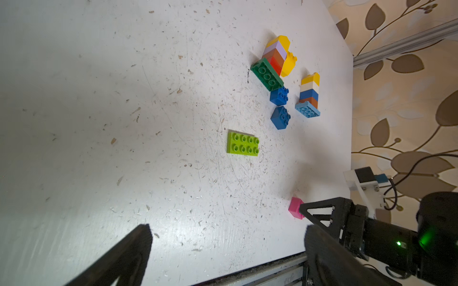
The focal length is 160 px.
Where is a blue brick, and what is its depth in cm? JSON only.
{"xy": [280, 117], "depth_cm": 31.2}
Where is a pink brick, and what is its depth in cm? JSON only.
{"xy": [296, 201], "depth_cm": 35.3}
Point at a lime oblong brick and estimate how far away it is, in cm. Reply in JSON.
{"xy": [242, 144], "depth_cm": 26.3}
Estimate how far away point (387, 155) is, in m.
0.610
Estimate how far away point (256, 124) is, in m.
0.300
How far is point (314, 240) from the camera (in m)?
0.085
